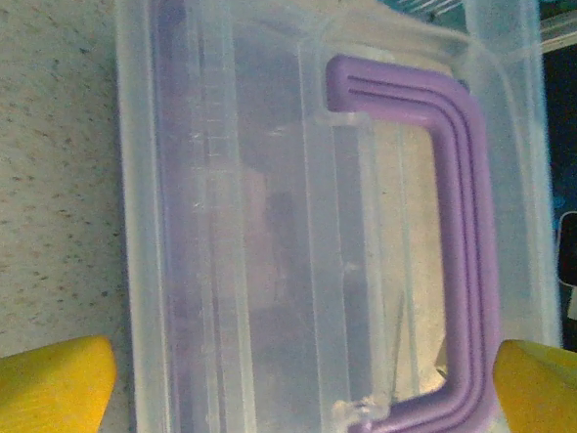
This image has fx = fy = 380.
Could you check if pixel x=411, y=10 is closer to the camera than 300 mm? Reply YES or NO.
NO.
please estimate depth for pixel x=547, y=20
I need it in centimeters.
58.3 cm.
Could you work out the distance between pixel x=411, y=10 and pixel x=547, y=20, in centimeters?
23.7 cm.
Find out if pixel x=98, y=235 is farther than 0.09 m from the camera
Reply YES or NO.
YES.
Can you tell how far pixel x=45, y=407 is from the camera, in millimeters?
72 mm.
